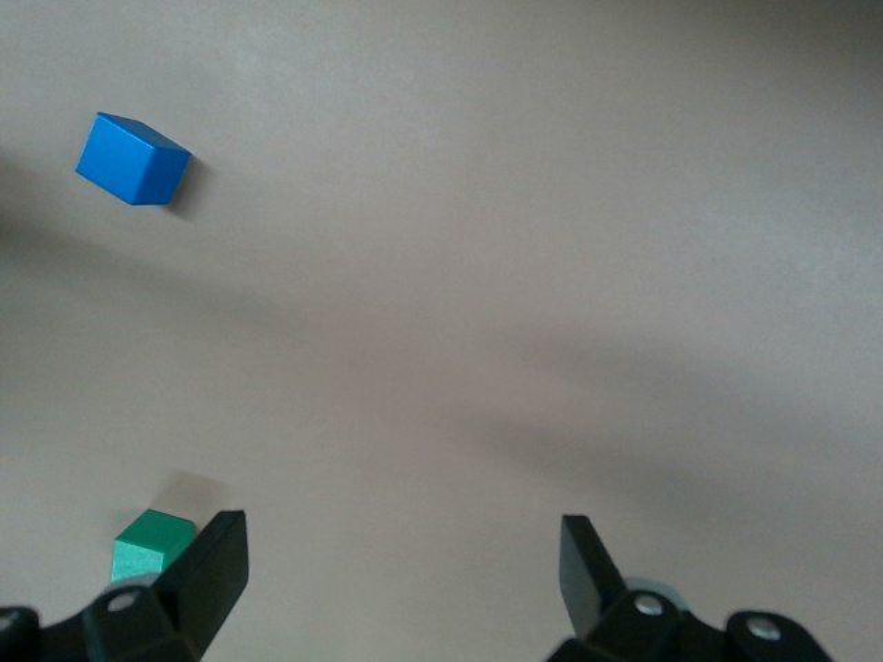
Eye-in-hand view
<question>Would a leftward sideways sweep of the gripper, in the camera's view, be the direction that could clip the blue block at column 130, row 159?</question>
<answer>yes</answer>
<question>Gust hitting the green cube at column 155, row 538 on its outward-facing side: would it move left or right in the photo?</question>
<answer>right</answer>
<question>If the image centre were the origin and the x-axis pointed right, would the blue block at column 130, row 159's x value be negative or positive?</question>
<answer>negative</answer>
